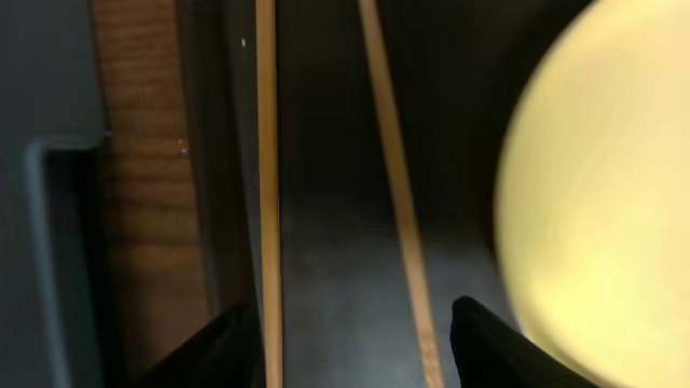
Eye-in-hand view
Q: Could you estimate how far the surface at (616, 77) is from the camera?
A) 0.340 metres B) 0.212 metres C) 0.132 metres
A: C)
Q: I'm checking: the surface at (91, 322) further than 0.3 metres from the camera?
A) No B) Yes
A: A)
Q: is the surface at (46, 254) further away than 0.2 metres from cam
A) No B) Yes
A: A)
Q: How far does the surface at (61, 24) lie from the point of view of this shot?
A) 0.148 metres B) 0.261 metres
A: A)
